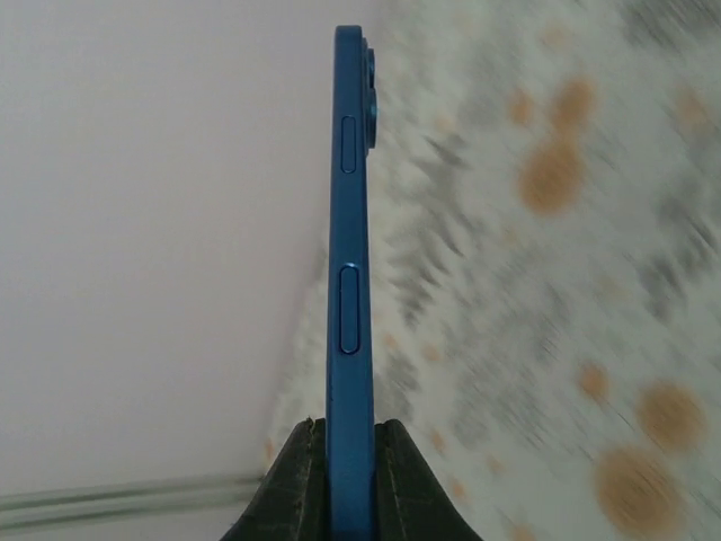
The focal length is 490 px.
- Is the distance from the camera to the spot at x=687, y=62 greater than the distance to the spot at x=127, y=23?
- no
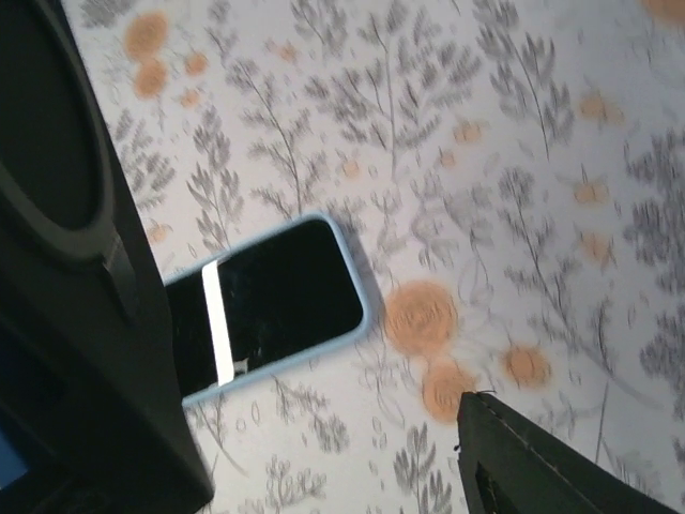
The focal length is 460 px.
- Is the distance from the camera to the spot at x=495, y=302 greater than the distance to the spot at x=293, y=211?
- no
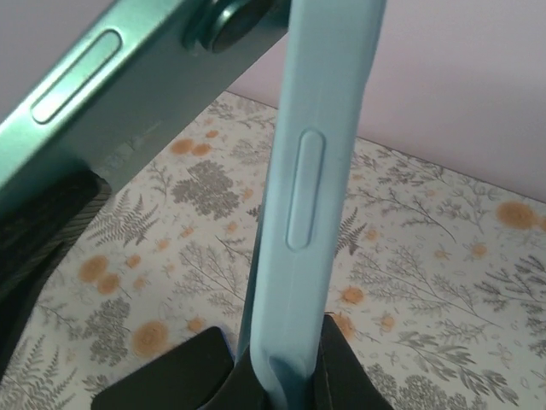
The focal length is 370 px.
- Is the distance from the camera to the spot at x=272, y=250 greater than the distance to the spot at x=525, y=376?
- no
